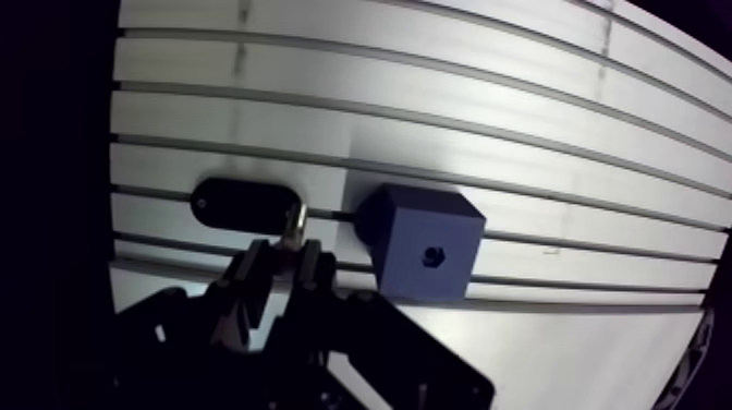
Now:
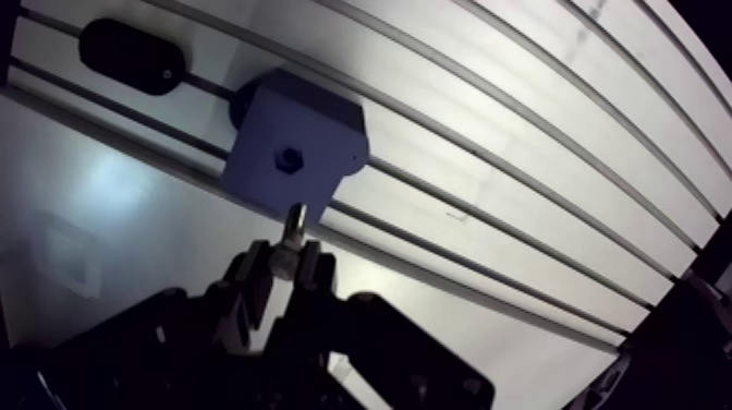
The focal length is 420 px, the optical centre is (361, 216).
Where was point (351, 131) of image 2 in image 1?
[474, 219]
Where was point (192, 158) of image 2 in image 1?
hidden
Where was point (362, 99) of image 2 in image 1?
[458, 187]
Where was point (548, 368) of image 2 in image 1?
[651, 344]
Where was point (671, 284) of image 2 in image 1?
[726, 235]
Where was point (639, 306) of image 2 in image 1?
[707, 264]
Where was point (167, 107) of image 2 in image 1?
hidden
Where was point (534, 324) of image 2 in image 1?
[630, 312]
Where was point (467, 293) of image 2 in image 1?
[574, 308]
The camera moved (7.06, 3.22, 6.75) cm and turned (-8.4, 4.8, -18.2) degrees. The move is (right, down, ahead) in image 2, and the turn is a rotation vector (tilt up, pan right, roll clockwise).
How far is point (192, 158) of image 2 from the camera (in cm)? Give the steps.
Match in image 1: hidden, so can't triangulate
Estimated depth ~ 33.8 cm
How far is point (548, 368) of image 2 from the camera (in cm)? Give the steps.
Match in image 1: (651, 344)
Lens distortion: too large to triangulate
Estimated depth ~ 46.7 cm
